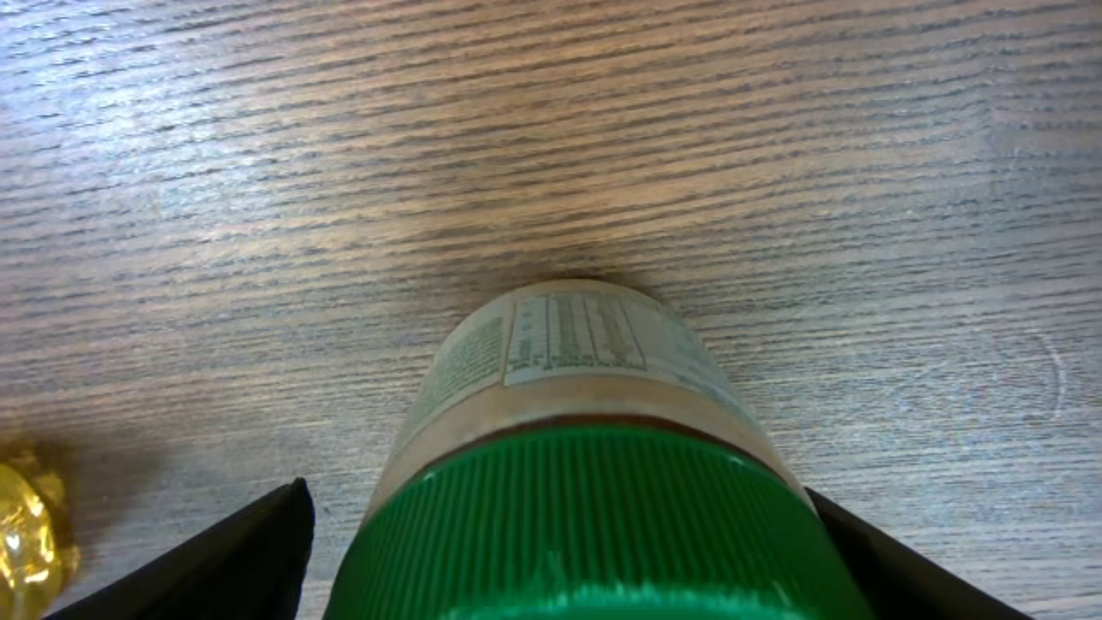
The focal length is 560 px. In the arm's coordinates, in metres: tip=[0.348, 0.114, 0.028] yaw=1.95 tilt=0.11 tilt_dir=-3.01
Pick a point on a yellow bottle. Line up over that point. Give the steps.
Yellow bottle: at (37, 551)
Spot straight below the gripper: (541, 403)
Gap right in the image ≈ -0.126 m
Gap up in the image ≈ -0.038 m
Image right, in the arm's axes = (cos(yaw), sin(yaw)) = (cos(1.95), sin(1.95)) = (-0.370, 0.929)
Image up, in the arm's axes = (-sin(yaw), cos(yaw)) = (-0.929, -0.370)
Move = gap right × image right + gap up × image up = -0.126 × (-0.370, 0.929) + (-0.038) × (-0.929, -0.370) = (0.082, -0.103) m
Target = tip + move = (0.348, 0.114) + (0.082, -0.103) = (0.430, 0.011) m
Length of the move = √(0.082² + (-0.103)²) = 0.132 m
Already lined up (within 0.02 m)? 0.132 ≥ 0.02, so no
